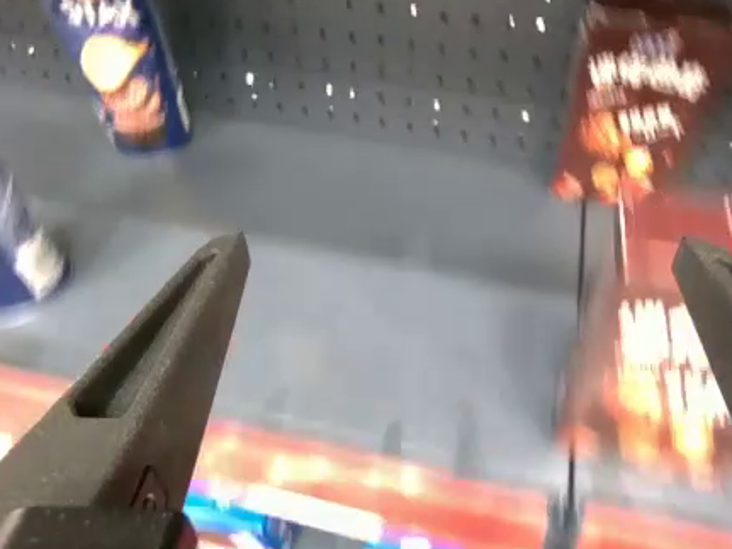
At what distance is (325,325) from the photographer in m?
0.35

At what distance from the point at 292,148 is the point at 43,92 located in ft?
0.87

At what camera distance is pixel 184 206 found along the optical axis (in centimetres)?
44.1

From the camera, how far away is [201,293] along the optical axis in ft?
0.35

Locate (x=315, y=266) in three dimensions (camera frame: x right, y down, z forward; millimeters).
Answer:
(-34, -6, 390)

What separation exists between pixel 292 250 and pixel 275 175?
91 millimetres

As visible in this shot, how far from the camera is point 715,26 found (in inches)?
13.52

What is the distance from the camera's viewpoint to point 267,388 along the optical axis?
32.6 cm

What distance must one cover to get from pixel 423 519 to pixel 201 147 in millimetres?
359

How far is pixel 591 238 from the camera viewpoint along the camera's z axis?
400 mm

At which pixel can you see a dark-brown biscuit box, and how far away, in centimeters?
(651, 101), 38.3 centimeters

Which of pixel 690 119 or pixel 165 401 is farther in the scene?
pixel 690 119

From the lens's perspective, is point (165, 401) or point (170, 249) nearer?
point (165, 401)

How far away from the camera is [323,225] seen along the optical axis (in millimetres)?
418

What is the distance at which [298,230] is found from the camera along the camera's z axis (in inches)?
16.39

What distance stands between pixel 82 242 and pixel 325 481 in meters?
0.26

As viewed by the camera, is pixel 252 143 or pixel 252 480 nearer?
pixel 252 480

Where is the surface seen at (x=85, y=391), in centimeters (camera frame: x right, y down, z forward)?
(-4.1, 1.7, 8.7)
